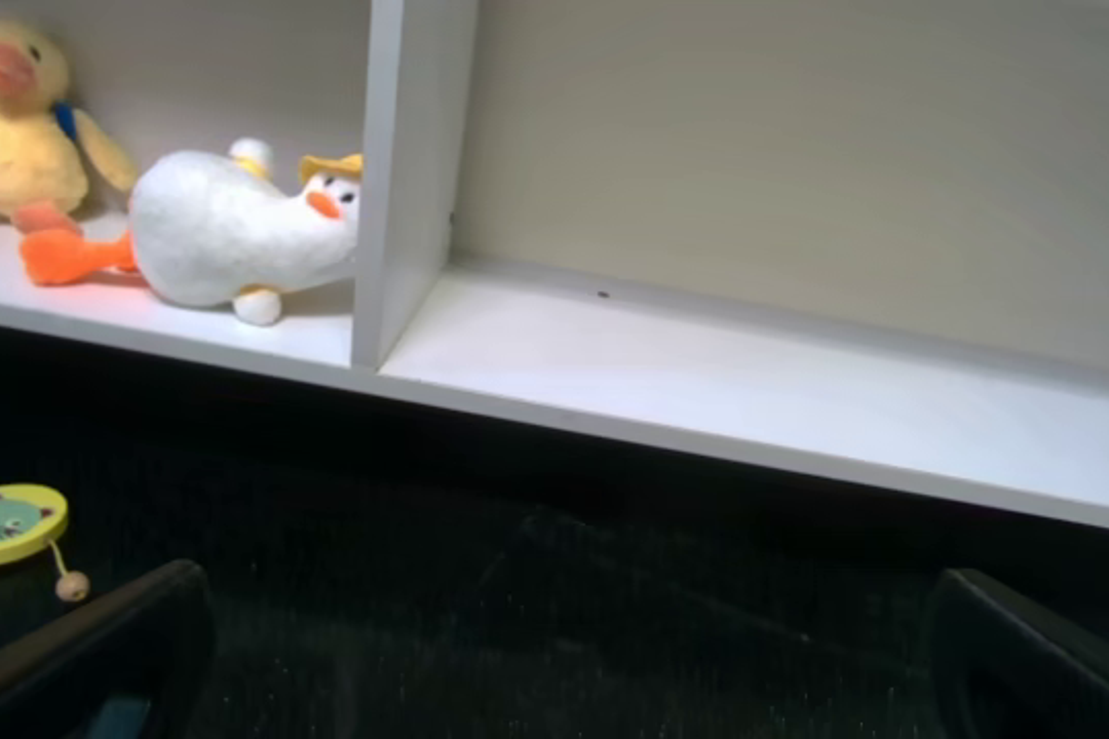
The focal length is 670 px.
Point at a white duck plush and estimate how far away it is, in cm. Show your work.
Position in the image: (237, 245)
Opposite edges: (180, 303), (201, 152)
Span in pixels = sqrt((201 - 180)^2 + (303 - 152)^2) = 152 px
True span ≈ 7.4 cm
Distance = focal length * true span / span in pixels = 670 * 7.4 / 152 = 32.6 cm
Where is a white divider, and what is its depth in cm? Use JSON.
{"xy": [419, 68], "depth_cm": 28.9}
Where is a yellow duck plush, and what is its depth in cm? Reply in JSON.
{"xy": [17, 130], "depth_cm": 37.8}
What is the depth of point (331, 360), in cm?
31.4
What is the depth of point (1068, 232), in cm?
46.6
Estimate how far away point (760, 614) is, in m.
0.337
